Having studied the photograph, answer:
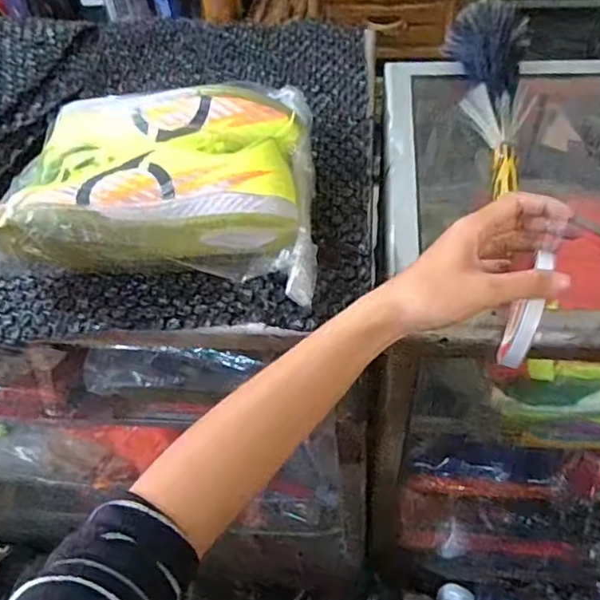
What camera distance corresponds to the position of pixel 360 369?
37.4cm

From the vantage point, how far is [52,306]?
460 millimetres

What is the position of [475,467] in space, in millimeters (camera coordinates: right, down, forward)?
(233, 223, 743)

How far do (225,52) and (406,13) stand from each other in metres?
1.02

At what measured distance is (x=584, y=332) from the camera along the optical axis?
0.43 metres

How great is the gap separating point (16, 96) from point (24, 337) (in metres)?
0.29

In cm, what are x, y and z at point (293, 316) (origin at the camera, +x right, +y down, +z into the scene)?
(-0.5, 1.3, 43.1)

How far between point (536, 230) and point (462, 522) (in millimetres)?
940

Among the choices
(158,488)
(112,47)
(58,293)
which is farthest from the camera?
(112,47)

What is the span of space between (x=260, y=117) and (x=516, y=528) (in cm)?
97.7

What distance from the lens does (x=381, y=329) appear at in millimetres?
364

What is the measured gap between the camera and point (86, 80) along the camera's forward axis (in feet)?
2.10

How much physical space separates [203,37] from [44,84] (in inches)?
7.95

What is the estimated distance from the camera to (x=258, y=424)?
36.8cm

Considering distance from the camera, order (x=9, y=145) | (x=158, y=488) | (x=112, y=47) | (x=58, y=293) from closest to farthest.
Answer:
(x=158, y=488)
(x=58, y=293)
(x=9, y=145)
(x=112, y=47)

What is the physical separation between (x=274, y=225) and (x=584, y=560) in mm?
1033

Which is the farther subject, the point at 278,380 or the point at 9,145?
the point at 9,145

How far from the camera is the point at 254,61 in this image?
0.66m

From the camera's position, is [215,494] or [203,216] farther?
[203,216]

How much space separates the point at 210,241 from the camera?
1.427 feet

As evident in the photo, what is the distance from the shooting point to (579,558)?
108.4cm

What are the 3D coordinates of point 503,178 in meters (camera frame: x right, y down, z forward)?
(0.183, -0.109, 0.505)

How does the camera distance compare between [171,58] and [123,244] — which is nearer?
[123,244]
